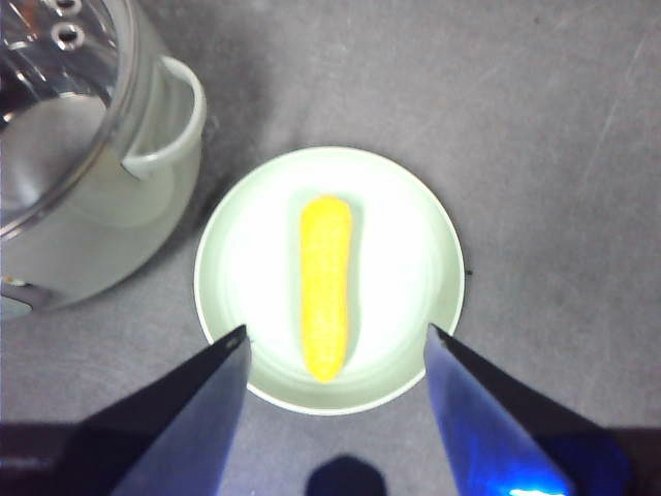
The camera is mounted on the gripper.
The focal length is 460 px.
A string stretched from the corn at (325, 284) to the plate at (414, 228) would measure 0.091 metres.
The camera is separated from the plate at (414, 228) by 0.371 metres.
Taking depth into account, the spot at (622, 452) and the spot at (413, 128) are 0.374 metres apart.
Between the spot at (413, 128) and the corn at (325, 284), the lens is nearest to the corn at (325, 284).
A straight line from the spot at (57, 145) to the spot at (553, 345) would be 0.428 metres long.
